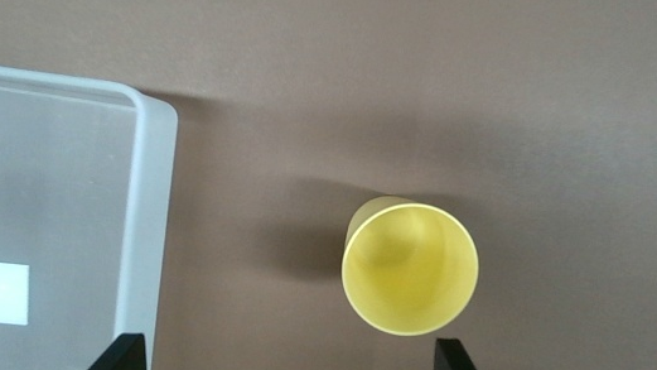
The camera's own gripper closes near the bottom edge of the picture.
For the fingertips to be even with the yellow cup, the arm must advance 18.8 cm.
The off-center distance of the yellow cup from the gripper centerline is 7.3 cm right.
